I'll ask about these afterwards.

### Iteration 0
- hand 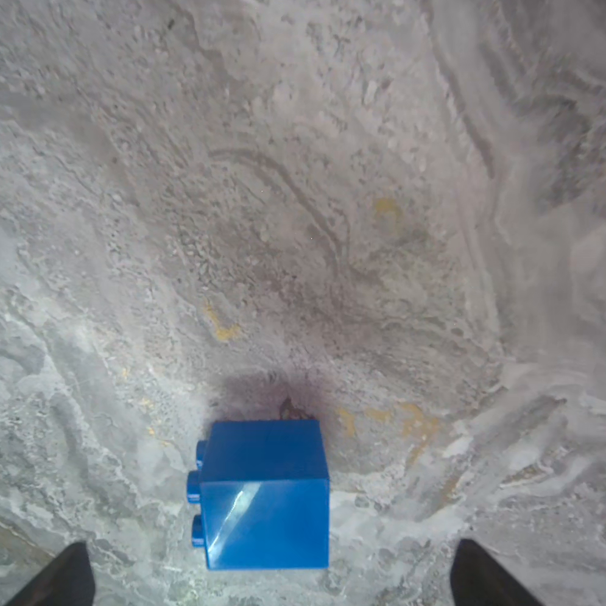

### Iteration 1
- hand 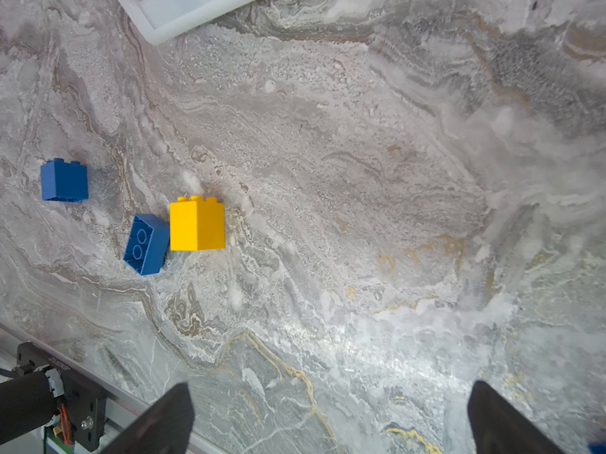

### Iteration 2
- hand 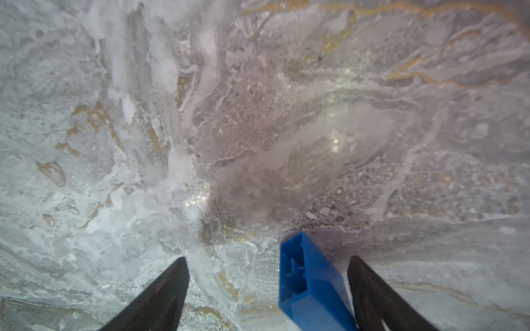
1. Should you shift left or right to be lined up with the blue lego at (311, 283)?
Right.
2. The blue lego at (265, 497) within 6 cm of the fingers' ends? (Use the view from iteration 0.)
Yep.
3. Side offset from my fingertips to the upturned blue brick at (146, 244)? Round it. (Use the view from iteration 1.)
Left: 17 cm.
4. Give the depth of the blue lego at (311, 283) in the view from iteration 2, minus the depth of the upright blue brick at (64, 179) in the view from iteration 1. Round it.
-27 cm.
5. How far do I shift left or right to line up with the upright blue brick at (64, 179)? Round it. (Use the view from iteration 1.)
Left: 30 cm.
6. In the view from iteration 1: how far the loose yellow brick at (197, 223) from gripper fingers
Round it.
19 cm.
